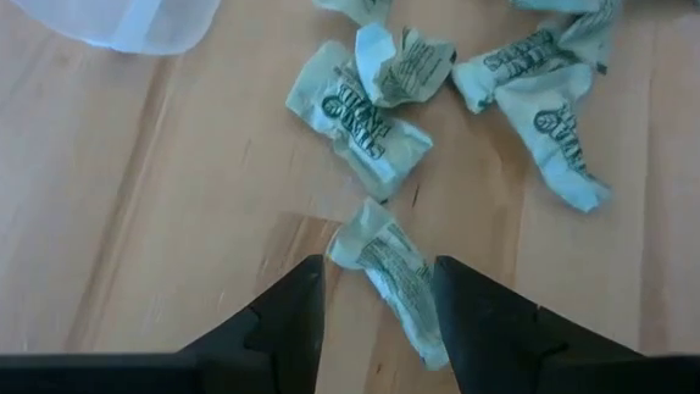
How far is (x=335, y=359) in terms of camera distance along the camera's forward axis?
5.07 inches

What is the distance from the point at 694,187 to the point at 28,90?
253 millimetres

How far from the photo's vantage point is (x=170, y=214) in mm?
139

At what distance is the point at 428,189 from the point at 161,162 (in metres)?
0.098

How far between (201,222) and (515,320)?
0.354 feet

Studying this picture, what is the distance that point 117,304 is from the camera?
0.432ft

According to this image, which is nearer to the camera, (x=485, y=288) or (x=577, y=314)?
(x=485, y=288)

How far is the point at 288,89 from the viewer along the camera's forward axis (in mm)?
152

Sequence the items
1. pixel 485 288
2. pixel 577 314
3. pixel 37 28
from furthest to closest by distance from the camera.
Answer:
pixel 37 28
pixel 577 314
pixel 485 288

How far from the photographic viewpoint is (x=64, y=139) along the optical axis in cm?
14.5

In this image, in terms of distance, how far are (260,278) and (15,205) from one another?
93 mm

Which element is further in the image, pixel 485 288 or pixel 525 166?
pixel 525 166

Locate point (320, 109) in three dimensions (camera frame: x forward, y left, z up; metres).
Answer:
(0.142, 0.011, 0.031)

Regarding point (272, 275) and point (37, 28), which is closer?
point (272, 275)

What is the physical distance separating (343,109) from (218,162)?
0.049 meters

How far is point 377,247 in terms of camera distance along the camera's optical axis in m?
0.130

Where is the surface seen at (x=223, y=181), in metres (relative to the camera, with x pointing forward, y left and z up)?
(0.143, 0.046, 0.006)

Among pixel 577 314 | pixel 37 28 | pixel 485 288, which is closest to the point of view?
pixel 485 288

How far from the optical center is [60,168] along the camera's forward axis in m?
0.143

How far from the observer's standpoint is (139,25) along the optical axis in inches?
6.20

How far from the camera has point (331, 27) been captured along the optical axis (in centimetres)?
15.8

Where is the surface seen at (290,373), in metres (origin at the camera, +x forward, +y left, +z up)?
(0.066, 0.010, -0.030)

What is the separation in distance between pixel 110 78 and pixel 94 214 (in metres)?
0.054
